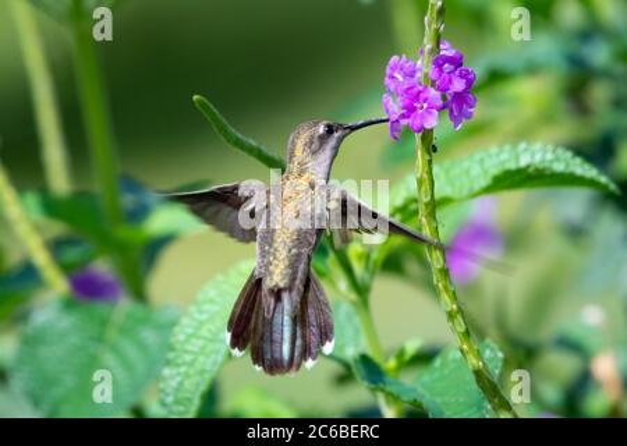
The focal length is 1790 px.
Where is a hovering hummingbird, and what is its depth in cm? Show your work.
Pixel: (289, 247)
Edge pixels: (266, 372), (314, 121)
Size in pixels = √((314 - 266)² + (372 - 121)²) = 256 px
Physical size ≈ 7.3 cm
Depth = focal length · physical size / size in pixels = 1790 · 7.3 / 256 = 51.0 cm
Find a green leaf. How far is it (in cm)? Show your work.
Pixel: (503, 174)
Edge pixels: (395, 188), (604, 174)
Size in pixels = √((604 - 395)² + (188 - 174)²) = 209 px
Physical size ≈ 6.5 cm
Depth = focal length · physical size / size in pixels = 1790 · 6.5 / 209 = 55.7 cm
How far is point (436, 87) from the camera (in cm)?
47.7
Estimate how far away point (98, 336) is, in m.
0.68
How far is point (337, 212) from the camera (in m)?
0.50
